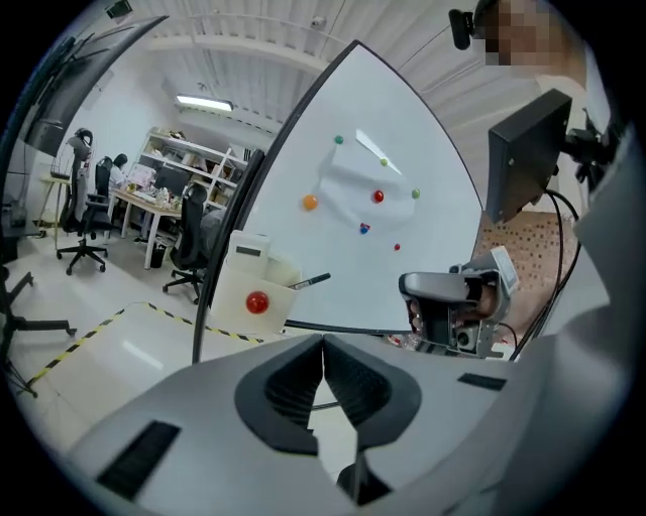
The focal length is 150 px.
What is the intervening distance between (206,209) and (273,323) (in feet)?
9.365

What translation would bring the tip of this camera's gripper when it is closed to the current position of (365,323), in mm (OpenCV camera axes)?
(133, 173, 357)

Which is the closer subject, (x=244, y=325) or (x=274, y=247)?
(x=244, y=325)

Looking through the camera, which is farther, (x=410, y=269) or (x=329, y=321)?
(x=410, y=269)

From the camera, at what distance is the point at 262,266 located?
0.204m

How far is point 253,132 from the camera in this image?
258.6 centimetres

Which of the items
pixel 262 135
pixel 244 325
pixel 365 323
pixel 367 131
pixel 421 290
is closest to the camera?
pixel 421 290

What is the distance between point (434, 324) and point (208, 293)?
1.292ft

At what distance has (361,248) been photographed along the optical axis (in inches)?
15.41

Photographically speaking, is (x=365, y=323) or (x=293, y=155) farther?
(x=365, y=323)

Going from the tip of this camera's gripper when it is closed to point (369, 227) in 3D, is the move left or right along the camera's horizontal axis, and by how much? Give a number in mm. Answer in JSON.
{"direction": "right", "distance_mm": 115}

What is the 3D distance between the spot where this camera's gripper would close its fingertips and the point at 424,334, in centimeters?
15.6

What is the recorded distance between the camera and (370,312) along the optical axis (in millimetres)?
465

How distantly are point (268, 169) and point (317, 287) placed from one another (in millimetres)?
280

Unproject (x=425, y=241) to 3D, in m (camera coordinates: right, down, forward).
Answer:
(0.388, -0.050, 0.514)

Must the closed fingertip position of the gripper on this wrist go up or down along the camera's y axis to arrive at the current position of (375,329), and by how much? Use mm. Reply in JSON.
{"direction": "down", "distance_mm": 215}

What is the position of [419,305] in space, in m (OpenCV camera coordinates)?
(0.122, 0.066, 0.170)

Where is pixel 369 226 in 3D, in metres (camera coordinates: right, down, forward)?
(0.123, -0.074, 0.387)

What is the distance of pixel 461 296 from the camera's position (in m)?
0.130

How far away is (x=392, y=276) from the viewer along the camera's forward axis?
0.467m

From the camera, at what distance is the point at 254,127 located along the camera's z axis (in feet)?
8.449

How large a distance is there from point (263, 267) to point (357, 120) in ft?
1.385

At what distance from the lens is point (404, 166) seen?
406mm

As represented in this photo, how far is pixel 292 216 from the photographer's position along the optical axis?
0.998 feet

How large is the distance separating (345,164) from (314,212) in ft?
0.453

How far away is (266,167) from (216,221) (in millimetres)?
1561

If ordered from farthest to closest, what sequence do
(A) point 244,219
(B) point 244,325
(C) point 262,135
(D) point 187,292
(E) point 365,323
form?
(C) point 262,135
(D) point 187,292
(E) point 365,323
(A) point 244,219
(B) point 244,325
